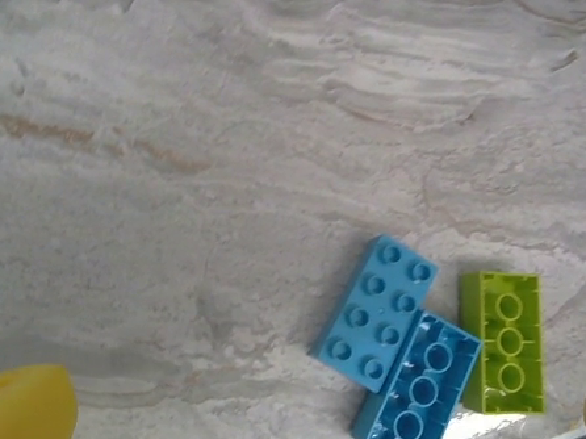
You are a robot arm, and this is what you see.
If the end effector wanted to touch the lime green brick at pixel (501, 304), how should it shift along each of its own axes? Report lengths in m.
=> The fingertips will meet the lime green brick at pixel (501, 304) after a gripper-frame move of 0.084 metres right, 0.082 metres down and 0.136 metres forward.
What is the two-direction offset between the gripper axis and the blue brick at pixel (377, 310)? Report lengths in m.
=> The in-plane displacement from the gripper axis to the blue brick at pixel (377, 310) amounts to 0.022 metres right and 0.071 metres down.
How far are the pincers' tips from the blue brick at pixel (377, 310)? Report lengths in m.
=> I estimate 0.138 metres.
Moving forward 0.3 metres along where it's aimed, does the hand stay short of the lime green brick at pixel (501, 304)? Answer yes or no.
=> No
